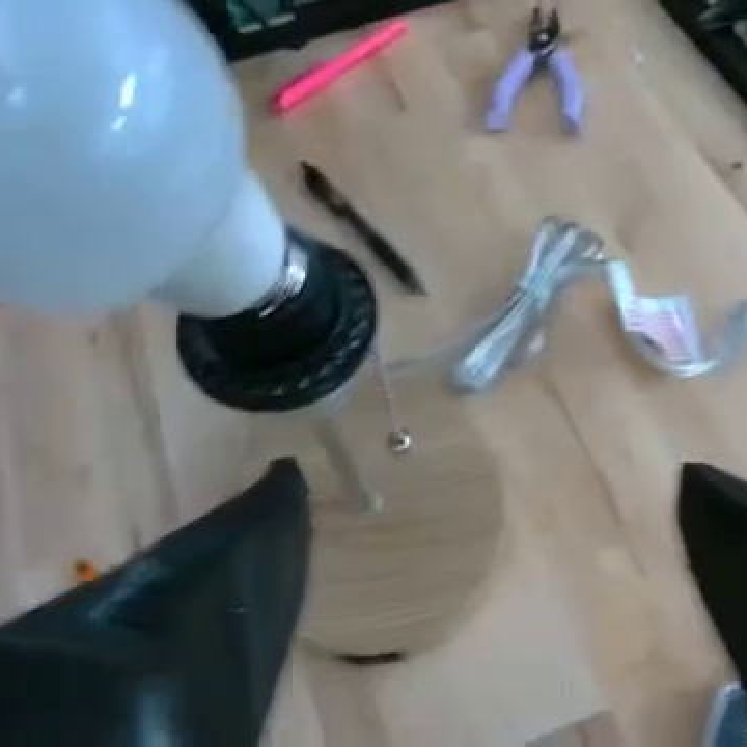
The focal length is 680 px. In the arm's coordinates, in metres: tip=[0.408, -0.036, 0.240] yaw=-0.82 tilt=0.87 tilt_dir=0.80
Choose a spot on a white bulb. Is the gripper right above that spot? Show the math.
White bulb: at (36, 123)
Going straight down, the gripper lands at: (487, 658)
Error right in the picture ≈ -0.061 m
Error up in the picture ≈ 0.035 m
Picture right, in the arm's axes = (cos(yaw), sin(yaw)) = (cos(-0.82), sin(-0.82)) = (0.682, -0.731)
Picture up, in the arm's axes = (-sin(yaw), cos(yaw)) = (0.731, 0.682)
Move = error right × picture right + error up × picture up = -0.061 × (0.682, -0.731) + 0.035 × (0.731, 0.682) = (-0.016, 0.068) m
Goal = tip + move = (0.408, -0.036) + (-0.016, 0.068) = (0.392, 0.032) m
Length of the move = √((-0.016)² + 0.068²) = 0.070 m
Lined up (within 0.02 m)? 0.070 ≥ 0.02, so no
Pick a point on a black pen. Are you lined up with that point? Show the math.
Black pen: at (322, 187)
Going straight down, the gripper lands at: (487, 658)
Error right in the picture ≈ -0.095 m
Error up in the picture ≈ 0.271 m
Picture right, in the arm's axes = (cos(yaw), sin(yaw)) = (cos(-0.82), sin(-0.82)) = (0.682, -0.731)
Picture up, in the arm's axes = (-sin(yaw), cos(yaw)) = (0.731, 0.682)
Move = error right × picture right + error up × picture up = -0.095 × (0.682, -0.731) + 0.271 × (0.731, 0.682) = (0.133, 0.254) m
Goal = tip + move = (0.408, -0.036) + (0.133, 0.254) = (0.541, 0.218) m
Length of the move = √(0.133² + 0.254²) = 0.287 m
Lined up (within 0.02 m)? 0.287 ≥ 0.02, so no
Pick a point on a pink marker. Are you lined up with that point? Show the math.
Pink marker: at (316, 79)
Going straight down, the gripper lands at: (487, 658)
Error right in the picture ≈ -0.106 m
Error up in the picture ≈ 0.364 m
Picture right, in the arm's axes = (cos(yaw), sin(yaw)) = (cos(-0.82), sin(-0.82)) = (0.682, -0.731)
Picture up, in the arm's axes = (-sin(yaw), cos(yaw)) = (0.731, 0.682)
Move = error right × picture right + error up × picture up = -0.106 × (0.682, -0.731) + 0.364 × (0.731, 0.682) = (0.194, 0.326) m
Goal = tip + move = (0.408, -0.036) + (0.194, 0.326) = (0.602, 0.290) m
Length of the move = √(0.194² + 0.326²) = 0.379 m
Lined up (within 0.02 m)? 0.379 ≥ 0.02, so no
